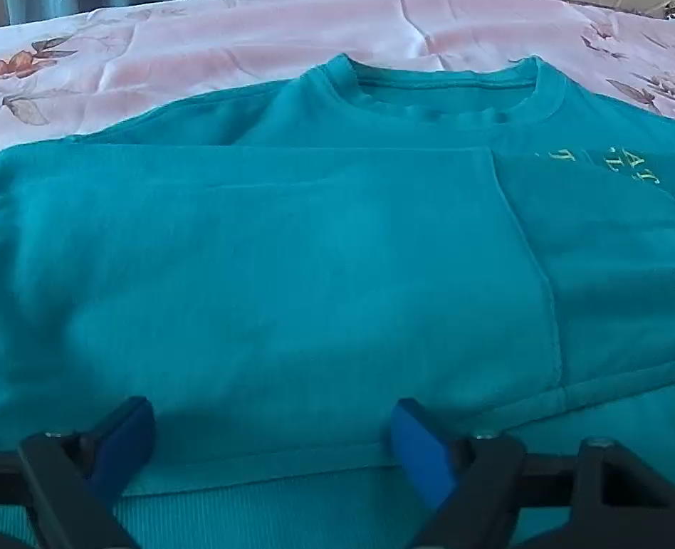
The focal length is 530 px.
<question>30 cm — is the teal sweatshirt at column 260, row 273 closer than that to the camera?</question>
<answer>yes</answer>
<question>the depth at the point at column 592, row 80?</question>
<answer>40.9 cm</answer>
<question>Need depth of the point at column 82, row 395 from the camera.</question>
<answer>14.8 cm</answer>
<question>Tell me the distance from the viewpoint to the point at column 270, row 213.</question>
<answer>22.5 cm</answer>
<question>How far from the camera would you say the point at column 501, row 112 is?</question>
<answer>31.6 cm</answer>
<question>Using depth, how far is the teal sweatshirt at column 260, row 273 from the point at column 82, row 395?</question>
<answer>8.0 cm</answer>
